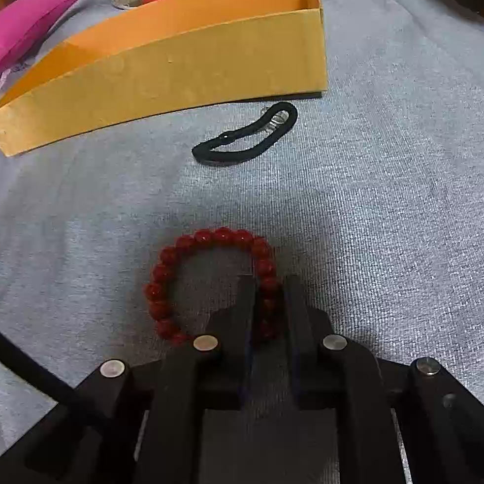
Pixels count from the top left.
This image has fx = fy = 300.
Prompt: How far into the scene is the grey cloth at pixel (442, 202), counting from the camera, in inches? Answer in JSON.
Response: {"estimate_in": 5.4}

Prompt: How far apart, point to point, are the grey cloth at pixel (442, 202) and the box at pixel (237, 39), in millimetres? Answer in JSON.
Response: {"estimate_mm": 153}

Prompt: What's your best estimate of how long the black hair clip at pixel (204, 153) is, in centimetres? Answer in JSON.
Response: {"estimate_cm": 6.5}

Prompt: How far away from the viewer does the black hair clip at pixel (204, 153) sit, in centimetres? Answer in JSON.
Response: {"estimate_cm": 17.9}

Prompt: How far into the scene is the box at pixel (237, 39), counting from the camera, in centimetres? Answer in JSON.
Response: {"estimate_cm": 17.0}

